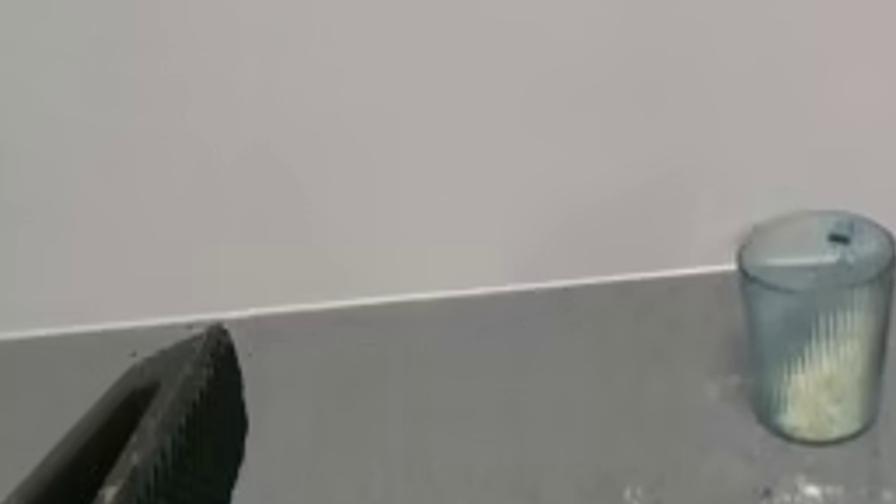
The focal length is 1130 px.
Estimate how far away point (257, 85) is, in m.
0.759
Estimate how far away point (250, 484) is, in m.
0.695
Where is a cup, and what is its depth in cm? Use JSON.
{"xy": [817, 327], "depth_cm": 59.4}
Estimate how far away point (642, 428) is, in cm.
68.1
